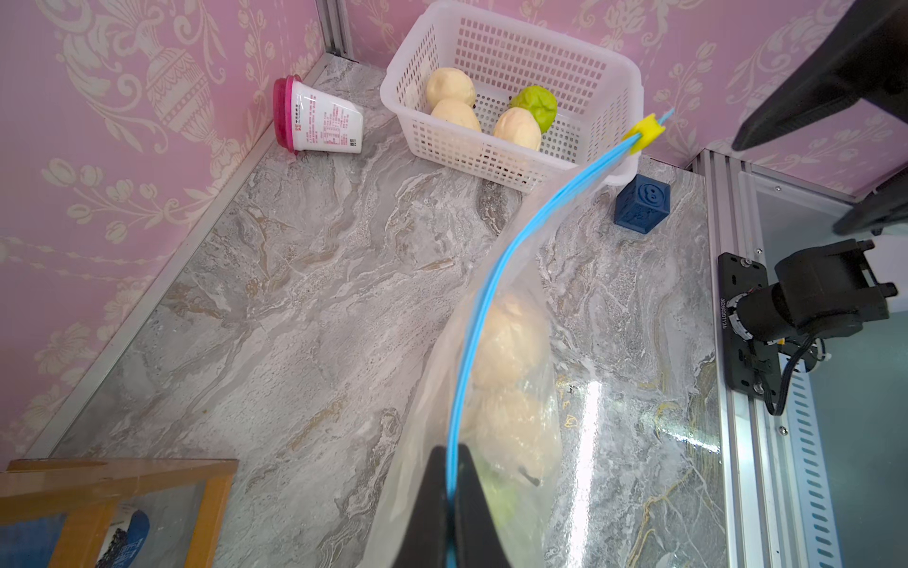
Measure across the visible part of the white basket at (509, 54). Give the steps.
Real size ~ 25.3 cm
Edges: (486, 178), (537, 26)
Size in the image = sqrt((537 - 486)**2 + (178 - 26)**2) = 160 px
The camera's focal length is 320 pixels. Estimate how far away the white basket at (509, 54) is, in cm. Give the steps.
Depth = focal length * real size / size in the image = 320 * 25.3 / 160 = 50.6 cm
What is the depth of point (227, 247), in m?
0.422
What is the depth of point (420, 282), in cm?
43.2
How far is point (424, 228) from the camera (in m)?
0.465
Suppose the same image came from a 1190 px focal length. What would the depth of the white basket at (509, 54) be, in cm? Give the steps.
Depth = focal length * real size / size in the image = 1190 * 25.3 / 160 = 188.2 cm
